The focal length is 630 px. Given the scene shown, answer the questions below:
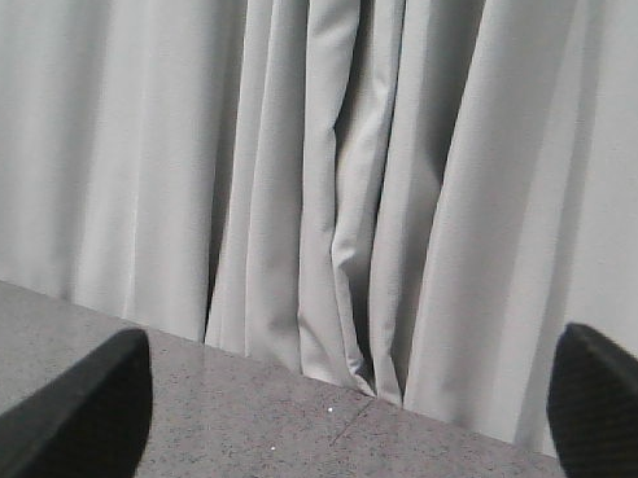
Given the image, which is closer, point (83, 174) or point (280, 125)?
point (280, 125)

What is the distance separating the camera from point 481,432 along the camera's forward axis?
1.970 ft

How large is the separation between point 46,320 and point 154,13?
1.151 ft

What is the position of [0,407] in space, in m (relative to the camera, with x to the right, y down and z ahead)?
(-0.251, 0.133, 0.535)

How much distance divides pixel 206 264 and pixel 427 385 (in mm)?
273

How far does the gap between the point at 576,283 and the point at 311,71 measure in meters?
0.313

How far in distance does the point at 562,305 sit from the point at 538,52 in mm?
230

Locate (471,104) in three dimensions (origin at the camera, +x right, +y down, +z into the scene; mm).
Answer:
(132, -117, 539)

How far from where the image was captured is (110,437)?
10.0 cm

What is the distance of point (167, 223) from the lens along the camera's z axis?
0.706m

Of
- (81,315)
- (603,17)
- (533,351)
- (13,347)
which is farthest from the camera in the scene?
(81,315)

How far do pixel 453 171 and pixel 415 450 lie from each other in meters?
0.240

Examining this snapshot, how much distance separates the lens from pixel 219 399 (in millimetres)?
591

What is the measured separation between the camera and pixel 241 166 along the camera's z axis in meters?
0.649

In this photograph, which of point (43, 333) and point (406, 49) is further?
point (43, 333)

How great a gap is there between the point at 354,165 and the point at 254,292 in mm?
176

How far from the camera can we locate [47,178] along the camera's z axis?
778 mm

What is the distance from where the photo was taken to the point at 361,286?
0.610 m

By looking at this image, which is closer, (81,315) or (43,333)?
(43,333)

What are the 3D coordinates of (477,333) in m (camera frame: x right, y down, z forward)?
(0.148, 0.088, 0.592)

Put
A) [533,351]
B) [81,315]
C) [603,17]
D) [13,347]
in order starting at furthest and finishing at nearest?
1. [81,315]
2. [13,347]
3. [533,351]
4. [603,17]

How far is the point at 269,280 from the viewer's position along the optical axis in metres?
0.657

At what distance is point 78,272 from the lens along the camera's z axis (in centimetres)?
79.8
